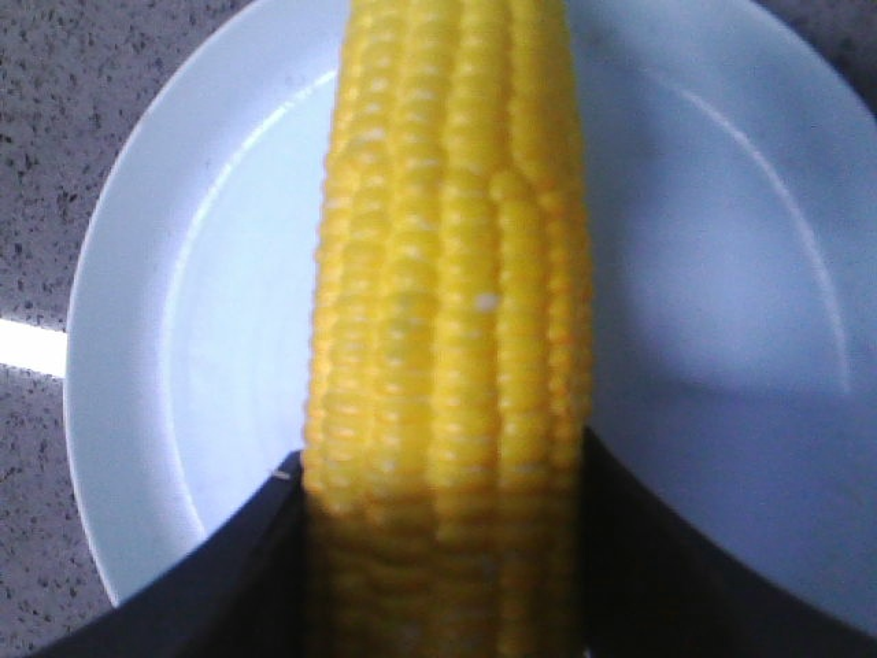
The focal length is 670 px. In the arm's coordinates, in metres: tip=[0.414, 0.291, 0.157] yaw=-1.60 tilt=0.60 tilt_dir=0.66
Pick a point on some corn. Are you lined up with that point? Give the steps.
Corn: at (448, 403)
Going straight down, the gripper lands at: (451, 498)
Gap right in the image ≈ 0.011 m
Gap up in the image ≈ 0.017 m
Image right, in the arm's axes = (cos(yaw), sin(yaw)) = (cos(-1.60), sin(-1.60)) = (-0.029, -1.000)
Image up, in the arm's axes = (-sin(yaw), cos(yaw)) = (1.000, -0.029)
Move = gap right * image right + gap up * image up = 0.011 * (-0.029, -1.000) + 0.017 * (1.000, -0.029) = (0.017, -0.011) m
Target = tip + move = (0.414, 0.291) + (0.017, -0.011) = (0.431, 0.280) m
Distance to move = sqrt(0.017^2 + (-0.011)^2) = 0.02025 m
Lined up (within 0.02 m)? 0.02025 >= 0.02, so no
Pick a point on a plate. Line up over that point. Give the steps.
Plate: at (732, 150)
Going straight down, the gripper lands at: (451, 498)
Gap right in the image ≈ 0.047 m
Gap up in the image ≈ 0.063 m
Image right, in the arm's axes = (cos(yaw), sin(yaw)) = (cos(-1.60), sin(-1.60)) = (-0.029, -1.000)
Image up, in the arm's axes = (-sin(yaw), cos(yaw)) = (1.000, -0.029)
Move = gap right * image right + gap up * image up = 0.047 * (-0.029, -1.000) + 0.063 * (1.000, -0.029) = (0.062, -0.049) m
Target = tip + move = (0.414, 0.291) + (0.062, -0.049) = (0.476, 0.242) m
Distance to move = sqrt(0.062^2 + (-0.049)^2) = 0.079 m
Lined up to begin with (within 0.02 m)? 0.079 >= 0.02, so no
